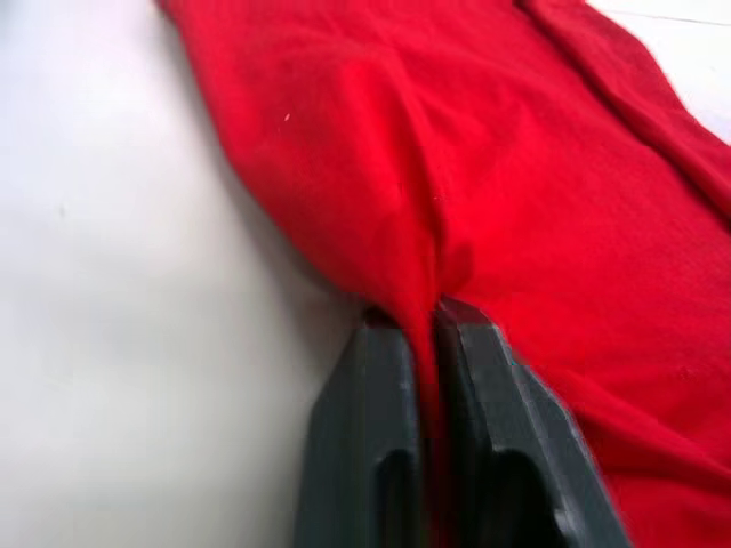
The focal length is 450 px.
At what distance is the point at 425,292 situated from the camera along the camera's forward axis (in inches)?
3.19

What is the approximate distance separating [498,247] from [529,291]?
1.3 cm

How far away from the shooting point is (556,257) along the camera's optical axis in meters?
0.118

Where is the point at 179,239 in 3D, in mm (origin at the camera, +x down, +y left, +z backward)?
(-8, 45, -109)

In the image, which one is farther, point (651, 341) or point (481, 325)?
point (651, 341)

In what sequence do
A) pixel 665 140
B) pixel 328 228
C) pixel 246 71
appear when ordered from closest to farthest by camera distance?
1. pixel 328 228
2. pixel 246 71
3. pixel 665 140

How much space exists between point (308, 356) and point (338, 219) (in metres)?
0.029

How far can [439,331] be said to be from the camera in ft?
0.239

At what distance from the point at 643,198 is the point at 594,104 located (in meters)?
0.060

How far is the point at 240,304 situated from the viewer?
101 mm

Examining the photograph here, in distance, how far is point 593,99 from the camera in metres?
0.190

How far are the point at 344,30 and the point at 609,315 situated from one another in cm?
12.8

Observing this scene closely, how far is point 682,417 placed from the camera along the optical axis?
0.097m

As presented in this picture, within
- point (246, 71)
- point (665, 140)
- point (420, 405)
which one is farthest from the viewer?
point (665, 140)

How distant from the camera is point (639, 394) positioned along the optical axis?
0.322 feet

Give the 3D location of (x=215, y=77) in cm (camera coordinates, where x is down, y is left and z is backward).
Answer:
(-5.7, 4.4, -13.1)

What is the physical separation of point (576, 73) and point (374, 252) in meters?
0.174

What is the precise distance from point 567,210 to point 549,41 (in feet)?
0.424

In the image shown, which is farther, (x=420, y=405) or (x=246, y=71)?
(x=246, y=71)

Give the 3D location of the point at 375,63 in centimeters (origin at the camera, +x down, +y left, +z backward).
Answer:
(-5.9, -0.3, -12.6)

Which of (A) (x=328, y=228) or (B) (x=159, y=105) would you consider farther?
(B) (x=159, y=105)

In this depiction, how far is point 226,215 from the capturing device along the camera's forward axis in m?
0.114

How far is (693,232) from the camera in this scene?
14.4cm
